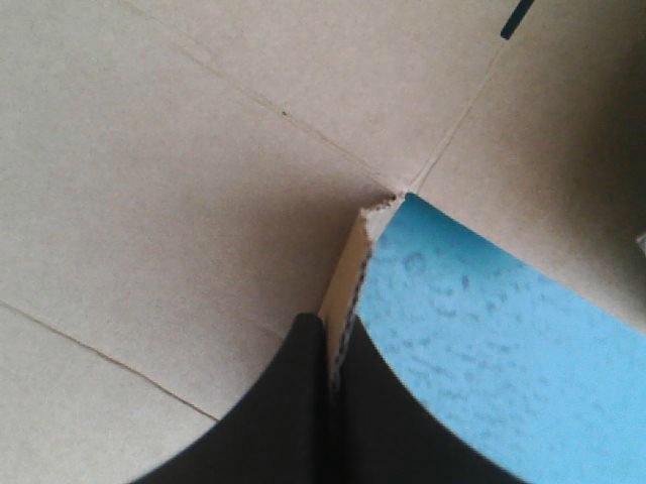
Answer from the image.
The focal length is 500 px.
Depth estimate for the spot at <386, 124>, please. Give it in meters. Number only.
0.185

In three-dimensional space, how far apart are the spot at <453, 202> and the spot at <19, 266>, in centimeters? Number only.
15.4

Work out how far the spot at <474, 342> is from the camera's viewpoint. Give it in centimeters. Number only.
19.7

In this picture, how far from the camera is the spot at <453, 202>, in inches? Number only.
7.6

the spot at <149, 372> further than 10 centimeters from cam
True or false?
True

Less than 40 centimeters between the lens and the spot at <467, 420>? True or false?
True

